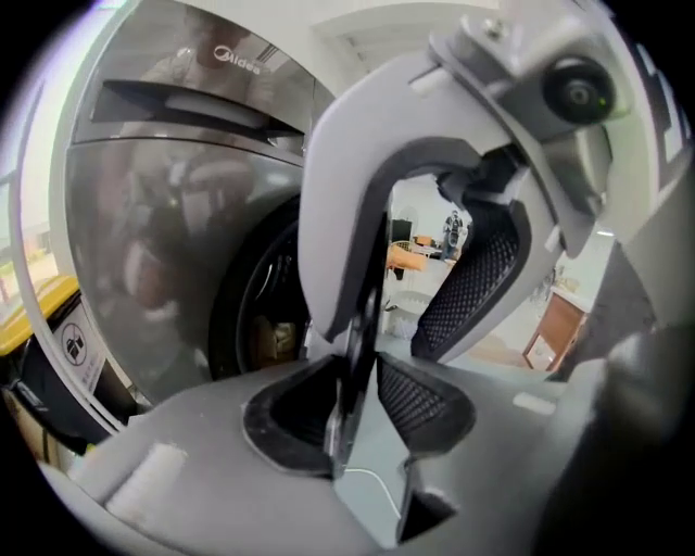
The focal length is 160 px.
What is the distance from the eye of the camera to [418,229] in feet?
18.01

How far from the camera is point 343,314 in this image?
7.7 centimetres

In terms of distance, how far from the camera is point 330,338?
0.08 meters

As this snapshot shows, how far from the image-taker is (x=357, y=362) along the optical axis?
79mm

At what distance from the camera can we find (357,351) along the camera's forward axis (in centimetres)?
7.9

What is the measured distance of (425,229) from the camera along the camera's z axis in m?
5.38

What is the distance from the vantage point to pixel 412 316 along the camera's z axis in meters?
0.92

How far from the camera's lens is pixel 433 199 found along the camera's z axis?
4.97 metres

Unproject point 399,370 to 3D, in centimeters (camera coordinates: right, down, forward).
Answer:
(2.0, 4.0, 6.2)

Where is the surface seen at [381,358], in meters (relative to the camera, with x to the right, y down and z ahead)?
(0.015, 0.041, 0.075)

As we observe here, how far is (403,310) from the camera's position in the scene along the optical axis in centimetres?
93.8
